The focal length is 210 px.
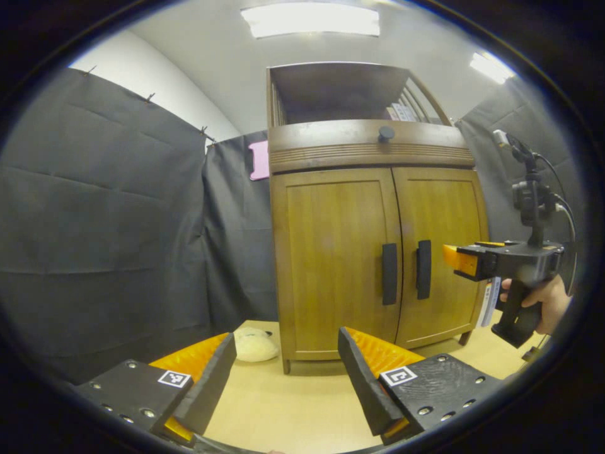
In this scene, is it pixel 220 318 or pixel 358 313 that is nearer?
pixel 358 313

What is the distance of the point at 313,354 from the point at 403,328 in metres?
0.207

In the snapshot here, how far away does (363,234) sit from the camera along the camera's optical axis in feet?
1.269

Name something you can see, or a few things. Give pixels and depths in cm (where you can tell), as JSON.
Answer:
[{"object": "wooden shoe cabinet", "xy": [375, 189], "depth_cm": 39.3}, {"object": "table", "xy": [280, 410]}]

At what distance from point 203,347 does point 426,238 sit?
43.1 cm

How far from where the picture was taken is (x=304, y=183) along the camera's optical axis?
1.315 feet

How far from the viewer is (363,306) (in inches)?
14.63

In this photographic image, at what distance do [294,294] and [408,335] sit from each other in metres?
0.288

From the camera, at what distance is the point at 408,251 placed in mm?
371

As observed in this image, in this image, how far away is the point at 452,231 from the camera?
1.205 feet

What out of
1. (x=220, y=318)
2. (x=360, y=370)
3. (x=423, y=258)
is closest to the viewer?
(x=360, y=370)

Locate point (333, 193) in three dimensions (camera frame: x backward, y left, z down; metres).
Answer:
(-0.397, -0.062, -0.075)

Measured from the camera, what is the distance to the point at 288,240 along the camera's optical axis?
0.392 meters

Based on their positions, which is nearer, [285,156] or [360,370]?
[360,370]

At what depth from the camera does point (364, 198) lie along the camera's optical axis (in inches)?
15.48

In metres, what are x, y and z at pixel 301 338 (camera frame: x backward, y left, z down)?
(-0.370, -0.005, 0.270)

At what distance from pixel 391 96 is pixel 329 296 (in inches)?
35.65

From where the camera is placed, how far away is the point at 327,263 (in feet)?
1.265
